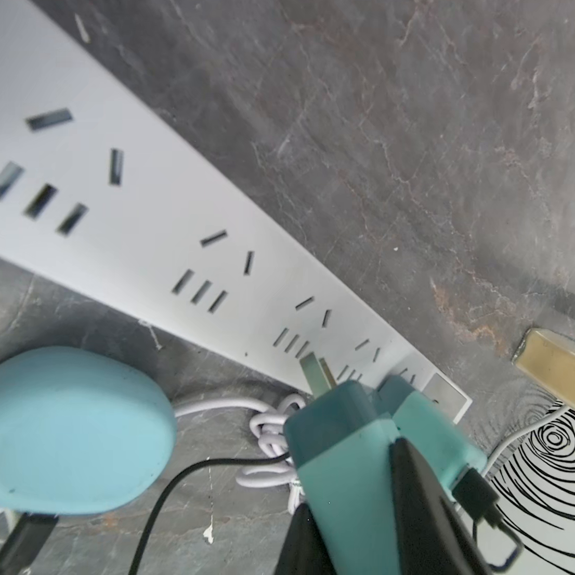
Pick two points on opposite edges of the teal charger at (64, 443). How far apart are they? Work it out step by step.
Physical size ≈ 4.9 cm
Opposite edges: (59, 514), (73, 348)
Size in the image = √((73 - 59)² + (514 - 348)²) = 167 px
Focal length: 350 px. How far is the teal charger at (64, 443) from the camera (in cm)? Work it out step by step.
Distance from the camera = focal length · physical size / size in the image = 350 · 4.9 / 167 = 10.3 cm
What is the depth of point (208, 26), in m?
0.09
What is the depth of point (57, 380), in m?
0.10
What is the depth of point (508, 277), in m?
0.28
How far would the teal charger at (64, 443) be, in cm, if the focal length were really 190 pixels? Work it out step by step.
Distance from the camera = focal length · physical size / size in the image = 190 · 4.9 / 167 = 5.6 cm
